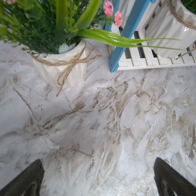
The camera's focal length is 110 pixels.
A straight line from the point at (118, 52) to the pot near (62, 67) would be 94 mm long.
The point at (127, 8) lies at roughly 207 mm from the camera.
Measured from the camera, the pot near (62, 67) is 148 mm away.
Measured from the camera, the point at (118, 52) is 182 mm away.
Comparing how far the point at (20, 56) and the point at (11, 183) are from the camera, the farther is the point at (20, 56).
Of the point at (167, 102) and the point at (36, 89), the lower depth value goes to the point at (36, 89).
